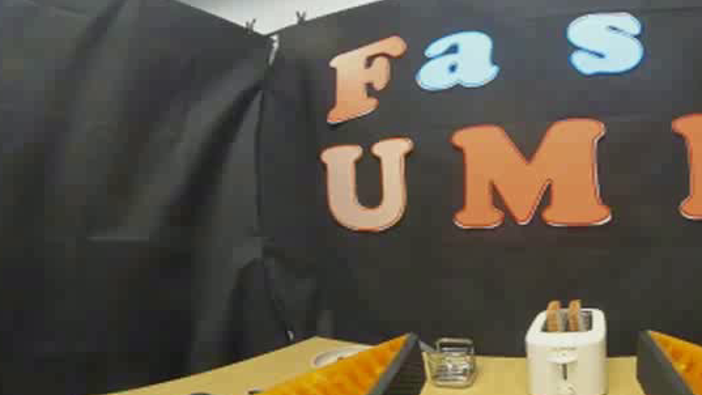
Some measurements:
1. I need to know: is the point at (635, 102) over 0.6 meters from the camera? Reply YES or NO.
YES
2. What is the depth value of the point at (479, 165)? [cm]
101.6 centimeters
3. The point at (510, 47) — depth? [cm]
99.2 centimeters
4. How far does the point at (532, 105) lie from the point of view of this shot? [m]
0.941 meters
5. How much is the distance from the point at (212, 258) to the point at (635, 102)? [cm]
133.3 centimeters
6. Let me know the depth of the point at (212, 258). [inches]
53.8 inches
